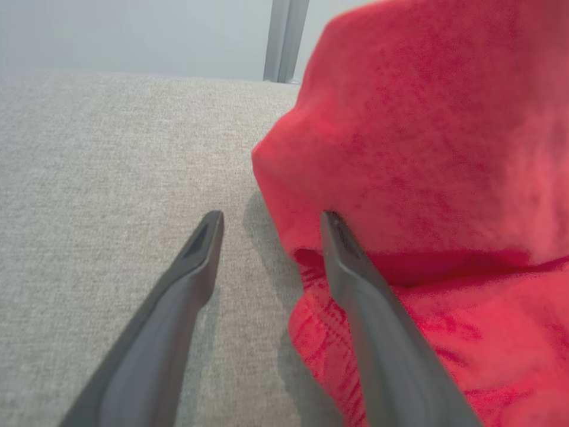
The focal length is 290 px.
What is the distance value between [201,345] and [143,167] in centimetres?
11.6

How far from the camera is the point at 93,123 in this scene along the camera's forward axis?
200 millimetres

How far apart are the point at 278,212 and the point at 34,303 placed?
0.110 metres

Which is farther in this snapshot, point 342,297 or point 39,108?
point 39,108

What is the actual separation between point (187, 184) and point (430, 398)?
6.10 inches

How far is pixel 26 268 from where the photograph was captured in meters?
0.121

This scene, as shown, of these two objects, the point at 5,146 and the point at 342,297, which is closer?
the point at 342,297

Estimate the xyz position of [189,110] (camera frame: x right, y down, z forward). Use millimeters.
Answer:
(-79, -87, 234)

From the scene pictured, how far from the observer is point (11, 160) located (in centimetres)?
16.1

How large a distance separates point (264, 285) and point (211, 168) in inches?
3.51

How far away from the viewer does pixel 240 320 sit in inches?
4.97

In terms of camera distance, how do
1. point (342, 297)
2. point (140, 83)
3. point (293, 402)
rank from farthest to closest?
point (140, 83) > point (293, 402) > point (342, 297)

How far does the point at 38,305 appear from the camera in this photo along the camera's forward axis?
0.112 m

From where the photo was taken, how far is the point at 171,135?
0.204 metres

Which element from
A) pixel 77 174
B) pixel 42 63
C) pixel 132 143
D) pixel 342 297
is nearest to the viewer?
pixel 342 297

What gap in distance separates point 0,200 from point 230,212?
12.5 cm

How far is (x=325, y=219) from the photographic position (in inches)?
4.10

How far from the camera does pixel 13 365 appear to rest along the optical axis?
0.321 feet

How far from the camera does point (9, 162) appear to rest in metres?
0.159

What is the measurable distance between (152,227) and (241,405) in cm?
9.2

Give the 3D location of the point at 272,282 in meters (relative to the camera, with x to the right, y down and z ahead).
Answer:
(-0.006, 0.033, 0.141)

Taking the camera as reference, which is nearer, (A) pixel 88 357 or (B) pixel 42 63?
(A) pixel 88 357

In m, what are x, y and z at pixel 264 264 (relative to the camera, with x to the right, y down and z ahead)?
(-0.010, 0.025, 0.146)
